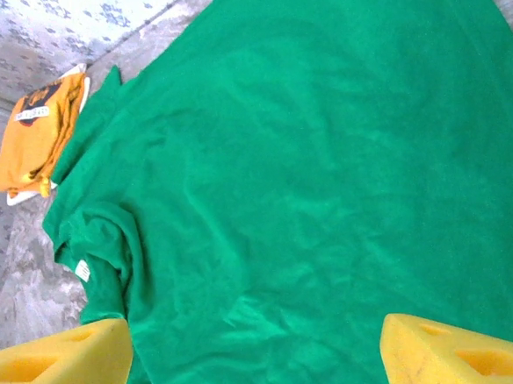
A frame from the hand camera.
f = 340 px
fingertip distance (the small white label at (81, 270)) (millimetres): 433
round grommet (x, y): No round grommet visible.
